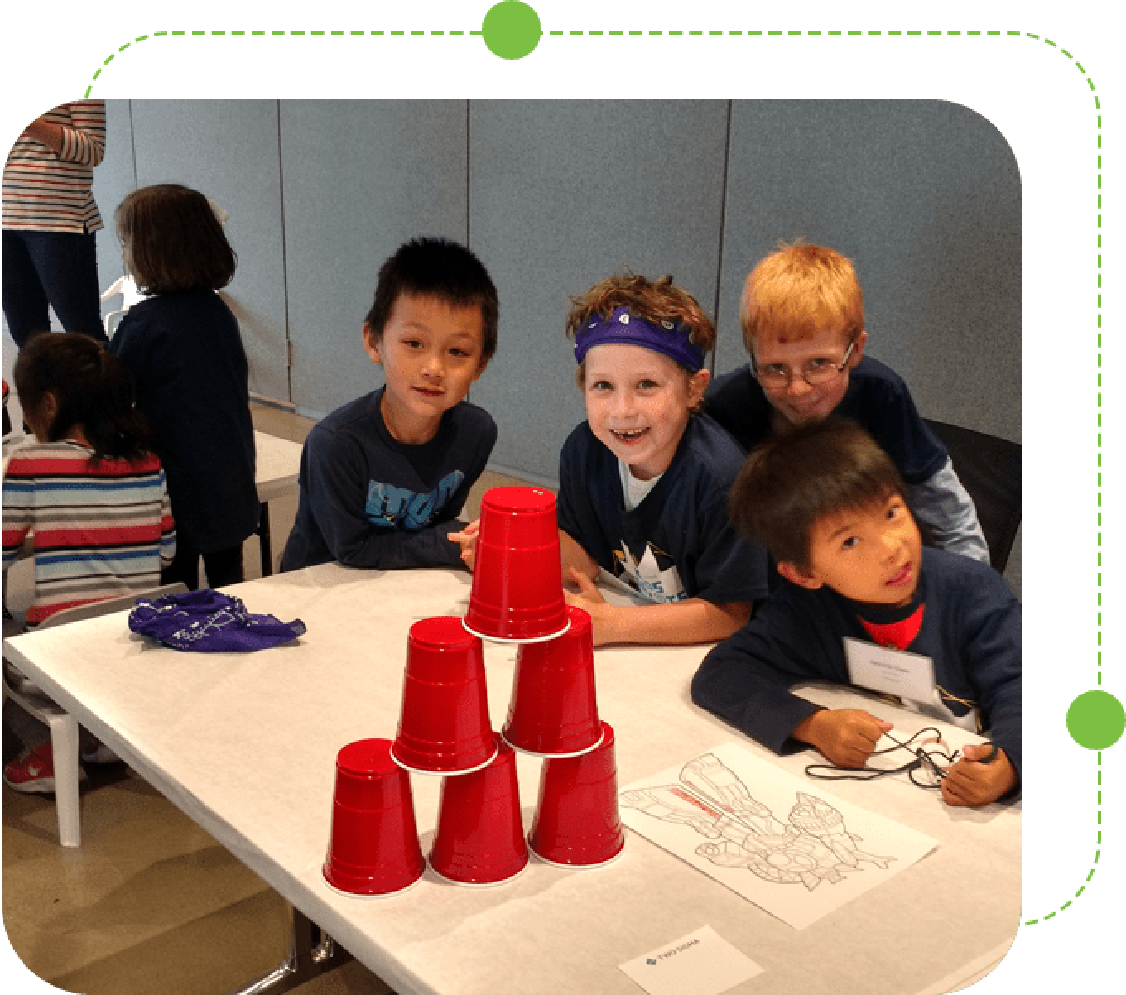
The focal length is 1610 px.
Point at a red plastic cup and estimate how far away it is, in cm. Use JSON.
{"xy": [371, 823], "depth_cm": 147.0}
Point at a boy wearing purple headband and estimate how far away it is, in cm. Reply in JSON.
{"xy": [651, 472], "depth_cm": 169.5}
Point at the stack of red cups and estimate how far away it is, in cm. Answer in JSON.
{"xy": [527, 725], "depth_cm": 152.7}
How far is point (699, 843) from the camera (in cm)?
156.1
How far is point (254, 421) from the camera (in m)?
1.642
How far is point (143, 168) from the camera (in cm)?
145.5
